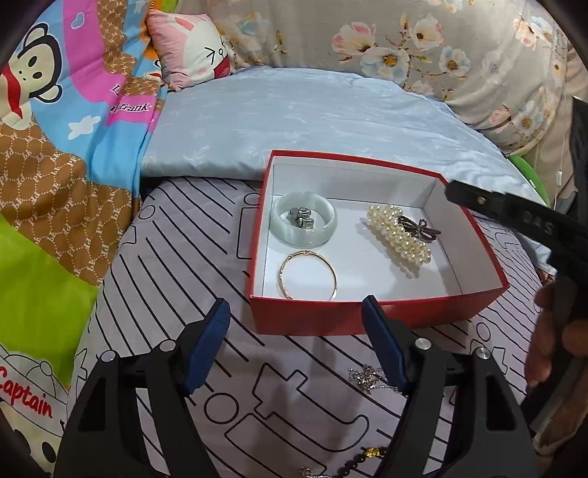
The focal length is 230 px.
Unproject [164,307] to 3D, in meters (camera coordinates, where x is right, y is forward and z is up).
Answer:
(-0.114, 0.169, -0.061)

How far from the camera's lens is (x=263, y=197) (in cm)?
18.5

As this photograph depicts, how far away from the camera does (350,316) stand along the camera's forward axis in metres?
0.14

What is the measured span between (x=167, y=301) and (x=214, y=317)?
0.11 m

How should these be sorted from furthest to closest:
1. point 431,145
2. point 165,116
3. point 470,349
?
1. point 431,145
2. point 165,116
3. point 470,349

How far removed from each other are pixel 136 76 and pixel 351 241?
652 mm

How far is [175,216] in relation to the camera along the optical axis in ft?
0.80

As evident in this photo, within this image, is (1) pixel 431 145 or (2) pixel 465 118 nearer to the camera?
(1) pixel 431 145

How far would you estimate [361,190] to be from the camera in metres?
0.28

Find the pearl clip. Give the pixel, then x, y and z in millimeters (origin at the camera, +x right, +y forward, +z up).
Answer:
(399, 237), at (114, 227, 1)

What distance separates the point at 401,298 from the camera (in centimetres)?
20.0

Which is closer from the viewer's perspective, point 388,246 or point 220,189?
point 388,246

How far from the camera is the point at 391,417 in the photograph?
12.4 centimetres

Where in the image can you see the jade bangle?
(305, 223)

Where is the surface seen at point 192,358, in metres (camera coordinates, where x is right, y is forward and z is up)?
(-0.036, 0.067, -0.043)

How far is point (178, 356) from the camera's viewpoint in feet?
0.22

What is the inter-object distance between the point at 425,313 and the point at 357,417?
95mm

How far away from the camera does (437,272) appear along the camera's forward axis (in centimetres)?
22.2

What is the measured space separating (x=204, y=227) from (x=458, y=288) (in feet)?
0.98
